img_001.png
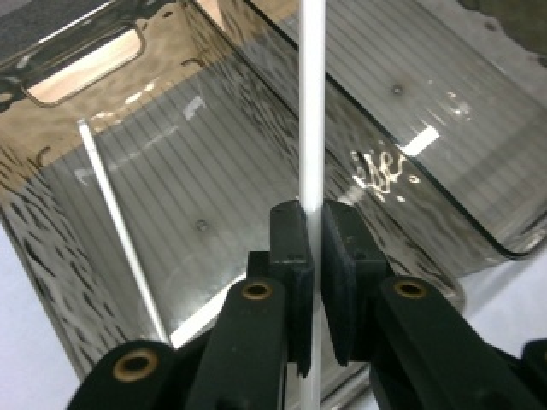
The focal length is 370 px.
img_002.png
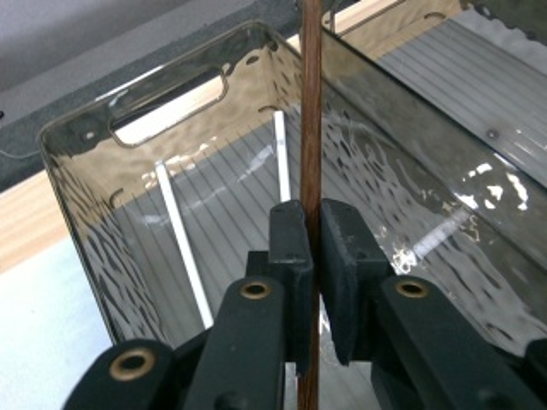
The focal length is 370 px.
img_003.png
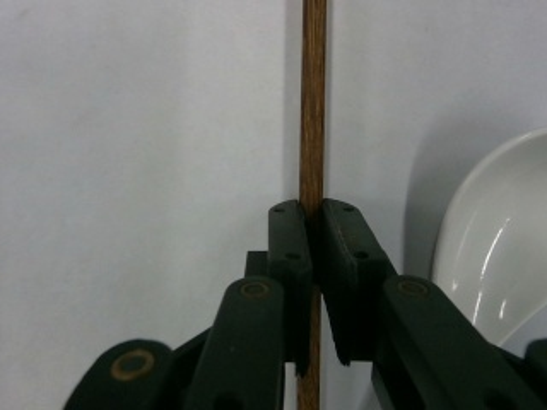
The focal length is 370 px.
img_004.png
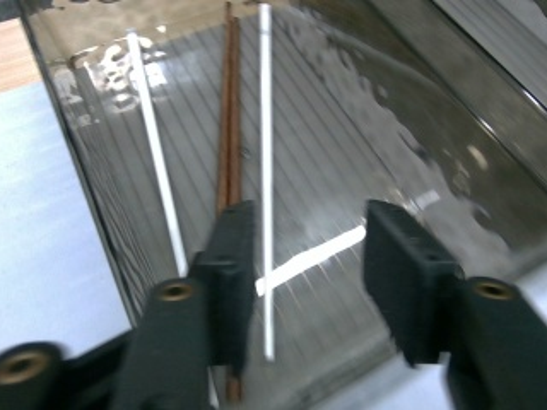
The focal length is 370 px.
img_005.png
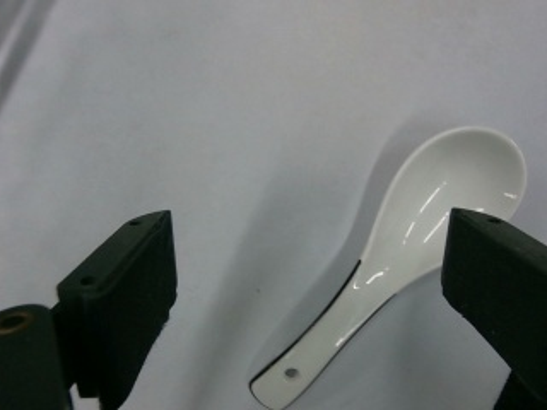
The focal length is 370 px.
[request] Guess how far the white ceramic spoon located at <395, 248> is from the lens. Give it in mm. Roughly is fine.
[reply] 152
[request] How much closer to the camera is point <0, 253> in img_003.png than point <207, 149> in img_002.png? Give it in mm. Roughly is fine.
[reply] 167
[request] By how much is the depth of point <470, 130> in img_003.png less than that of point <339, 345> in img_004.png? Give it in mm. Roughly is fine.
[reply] 74
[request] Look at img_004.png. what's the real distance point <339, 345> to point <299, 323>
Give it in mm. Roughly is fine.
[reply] 22
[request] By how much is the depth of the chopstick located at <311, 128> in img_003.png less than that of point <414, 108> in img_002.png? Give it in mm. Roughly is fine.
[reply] 87
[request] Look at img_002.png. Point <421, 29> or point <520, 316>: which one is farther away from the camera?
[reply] point <421, 29>
